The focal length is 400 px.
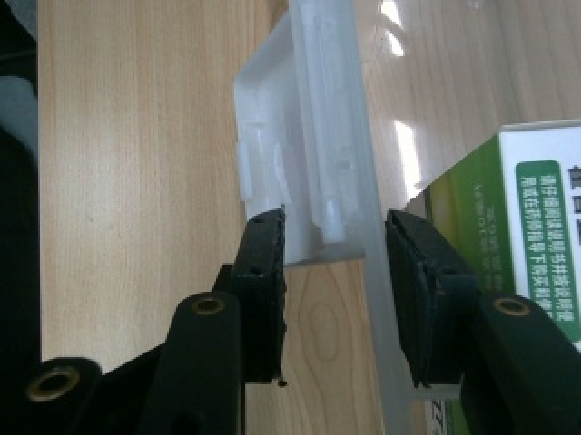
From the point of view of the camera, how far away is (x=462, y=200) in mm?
104

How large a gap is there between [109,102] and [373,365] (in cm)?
17.5

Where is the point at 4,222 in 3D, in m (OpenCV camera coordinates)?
(-0.182, 0.003, 0.255)

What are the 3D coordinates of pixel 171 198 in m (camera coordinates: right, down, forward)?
(-0.056, -0.009, 0.187)

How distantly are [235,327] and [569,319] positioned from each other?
0.210 feet

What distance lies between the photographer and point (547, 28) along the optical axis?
180 mm

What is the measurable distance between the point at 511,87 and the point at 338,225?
0.507ft

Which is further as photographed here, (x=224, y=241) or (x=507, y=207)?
(x=224, y=241)

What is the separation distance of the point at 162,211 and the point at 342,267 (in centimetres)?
8.7

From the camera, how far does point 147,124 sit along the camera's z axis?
192mm

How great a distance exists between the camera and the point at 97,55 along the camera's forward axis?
0.653 feet

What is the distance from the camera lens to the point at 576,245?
7.6cm

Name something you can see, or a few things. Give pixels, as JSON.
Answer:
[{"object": "clear storage bin", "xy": [329, 136]}]

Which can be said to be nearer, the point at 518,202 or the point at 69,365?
the point at 69,365

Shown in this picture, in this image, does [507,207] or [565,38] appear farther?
[565,38]

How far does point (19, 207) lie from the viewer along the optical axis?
0.868 feet

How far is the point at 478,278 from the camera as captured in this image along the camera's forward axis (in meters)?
0.08

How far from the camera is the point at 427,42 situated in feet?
0.61
